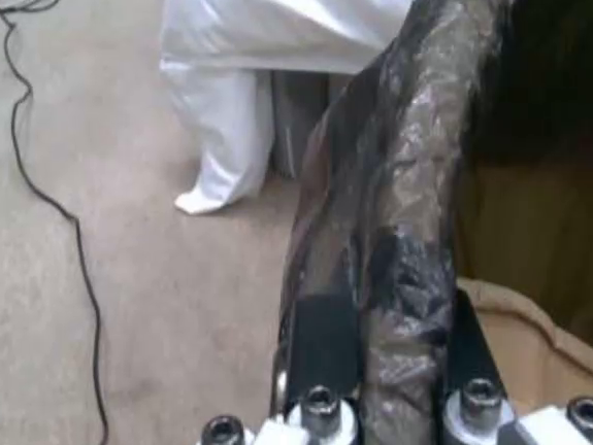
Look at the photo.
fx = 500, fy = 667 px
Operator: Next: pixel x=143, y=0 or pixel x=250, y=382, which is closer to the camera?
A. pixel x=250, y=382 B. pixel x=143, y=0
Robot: A
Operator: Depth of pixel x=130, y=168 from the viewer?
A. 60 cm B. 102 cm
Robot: B
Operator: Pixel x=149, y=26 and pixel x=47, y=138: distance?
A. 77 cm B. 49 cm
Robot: B
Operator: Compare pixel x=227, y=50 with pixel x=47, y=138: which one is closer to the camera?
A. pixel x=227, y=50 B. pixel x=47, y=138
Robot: A
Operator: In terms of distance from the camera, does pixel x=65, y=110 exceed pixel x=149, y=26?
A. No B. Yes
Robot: A
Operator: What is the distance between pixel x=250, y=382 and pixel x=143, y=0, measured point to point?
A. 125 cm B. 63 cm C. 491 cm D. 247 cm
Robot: A
